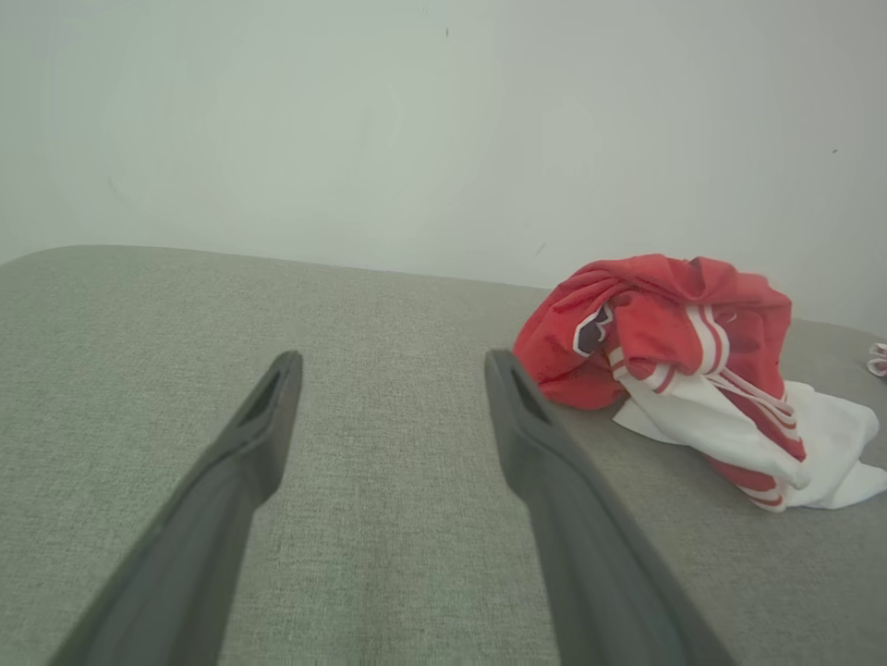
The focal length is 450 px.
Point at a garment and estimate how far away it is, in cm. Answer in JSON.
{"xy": [656, 326], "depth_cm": 23.1}
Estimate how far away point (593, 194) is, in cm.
61.9
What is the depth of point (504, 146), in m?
0.585
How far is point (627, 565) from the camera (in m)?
0.061
